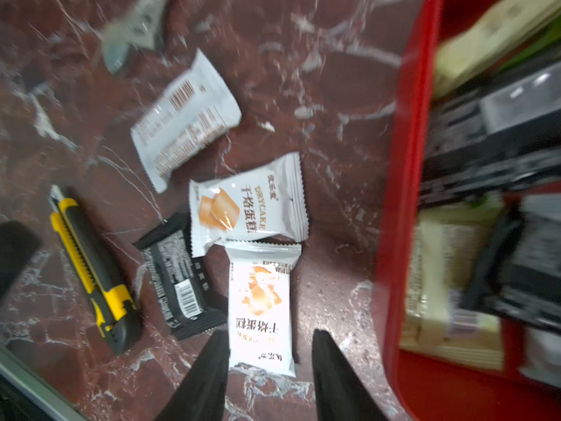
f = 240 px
Relative to the orange-printed packet at x=261, y=264, the white packet at x=196, y=111 is, in the camera's directions, 1.9 inches to the left, 3.9 inches up and 0.5 inches forward.
to get centred horizontally in the frame, the black packet at x=194, y=306 needs to go right.
Vertical direction in the photo, the black packet at x=194, y=306 to the white packet at x=196, y=111: up.
